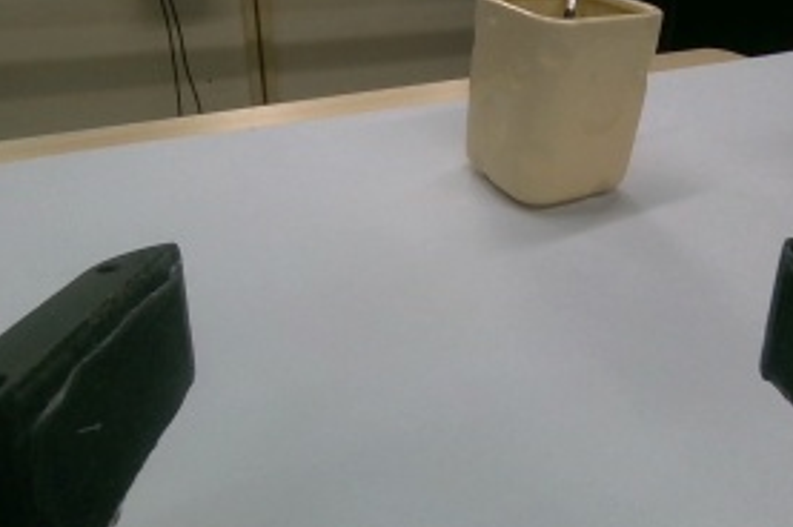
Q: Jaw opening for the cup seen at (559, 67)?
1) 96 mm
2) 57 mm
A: 1) 96 mm
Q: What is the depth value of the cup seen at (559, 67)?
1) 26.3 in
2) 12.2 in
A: 2) 12.2 in
